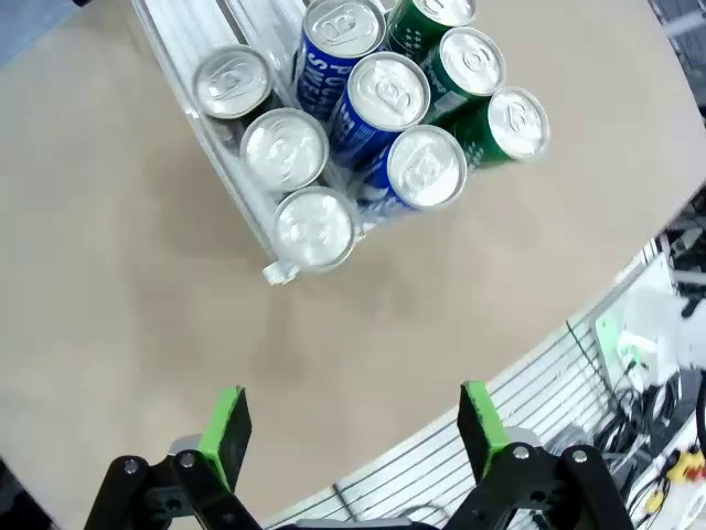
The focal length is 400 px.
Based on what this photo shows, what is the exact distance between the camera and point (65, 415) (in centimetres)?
33.0

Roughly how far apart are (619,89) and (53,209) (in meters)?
0.703

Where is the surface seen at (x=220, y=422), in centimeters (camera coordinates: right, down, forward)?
(-4.2, 4.8, 11.5)

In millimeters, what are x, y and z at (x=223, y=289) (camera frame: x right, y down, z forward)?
(-121, 19, 355)

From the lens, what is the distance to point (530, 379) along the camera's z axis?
58.6 centimetres

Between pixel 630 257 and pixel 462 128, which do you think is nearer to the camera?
pixel 462 128

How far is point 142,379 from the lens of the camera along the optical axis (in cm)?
34.7

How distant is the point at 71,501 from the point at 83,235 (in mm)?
328

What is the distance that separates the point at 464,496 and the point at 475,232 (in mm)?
469

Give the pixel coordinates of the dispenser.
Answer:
[268, 237]

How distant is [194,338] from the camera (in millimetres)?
354

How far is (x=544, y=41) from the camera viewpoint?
0.396 metres

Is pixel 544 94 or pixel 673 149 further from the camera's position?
pixel 673 149

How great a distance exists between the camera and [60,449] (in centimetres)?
33.0

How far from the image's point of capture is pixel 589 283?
44.0cm

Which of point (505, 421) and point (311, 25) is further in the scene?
point (505, 421)

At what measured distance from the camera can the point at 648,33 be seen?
1.438ft

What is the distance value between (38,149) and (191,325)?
247 millimetres
